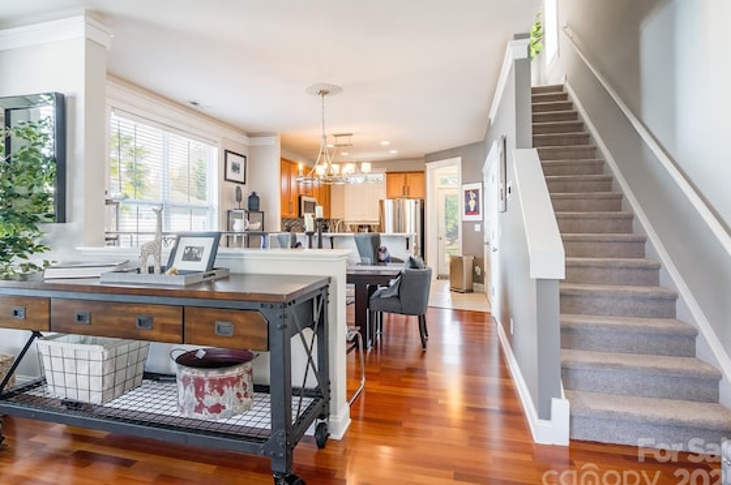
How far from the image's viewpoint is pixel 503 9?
260cm

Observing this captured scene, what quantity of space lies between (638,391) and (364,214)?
22.8 ft

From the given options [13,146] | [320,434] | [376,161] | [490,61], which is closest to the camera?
[320,434]

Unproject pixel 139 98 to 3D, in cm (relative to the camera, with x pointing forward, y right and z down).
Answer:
(400, -238, -151)

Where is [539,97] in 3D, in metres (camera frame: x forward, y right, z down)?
(4.90, 2.17, -1.82)

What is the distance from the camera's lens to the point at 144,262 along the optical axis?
6.37 ft

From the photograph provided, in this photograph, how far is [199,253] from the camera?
6.44ft

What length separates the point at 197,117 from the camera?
16.0ft

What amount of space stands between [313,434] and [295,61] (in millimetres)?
2928

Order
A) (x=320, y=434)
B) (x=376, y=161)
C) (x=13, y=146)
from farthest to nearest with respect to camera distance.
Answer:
(x=376, y=161) → (x=13, y=146) → (x=320, y=434)

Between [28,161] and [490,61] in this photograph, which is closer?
[28,161]

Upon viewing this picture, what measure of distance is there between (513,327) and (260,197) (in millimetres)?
4334

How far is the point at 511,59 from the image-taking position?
307cm

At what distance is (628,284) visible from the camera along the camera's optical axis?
2914mm

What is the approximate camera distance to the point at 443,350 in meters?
3.65

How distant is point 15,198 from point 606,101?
4.74 metres

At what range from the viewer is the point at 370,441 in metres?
2.08

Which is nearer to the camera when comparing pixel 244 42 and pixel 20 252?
pixel 20 252

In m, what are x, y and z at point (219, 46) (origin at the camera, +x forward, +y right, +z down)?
(3.05, -1.16, -1.57)

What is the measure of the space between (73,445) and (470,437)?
2.11 m

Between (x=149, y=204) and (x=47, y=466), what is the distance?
2.89 m

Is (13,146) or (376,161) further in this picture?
(376,161)

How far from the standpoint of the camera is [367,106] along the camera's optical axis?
4714mm
